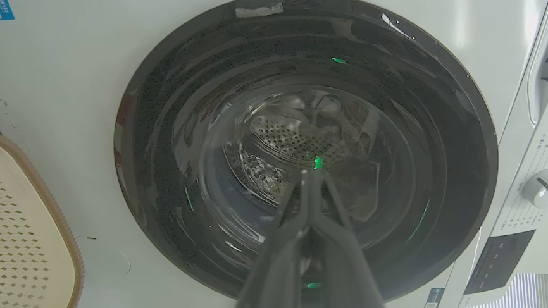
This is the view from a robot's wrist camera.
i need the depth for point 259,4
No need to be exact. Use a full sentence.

From the viewpoint of this photo, point 259,4 is 30 centimetres away.

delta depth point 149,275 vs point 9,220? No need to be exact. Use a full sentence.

Depth-wise, point 149,275 exceeds point 9,220 by 17 centimetres.

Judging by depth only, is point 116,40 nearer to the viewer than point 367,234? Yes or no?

yes

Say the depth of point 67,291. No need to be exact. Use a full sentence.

The distance from the camera to point 67,291 comes out to 49 centimetres.

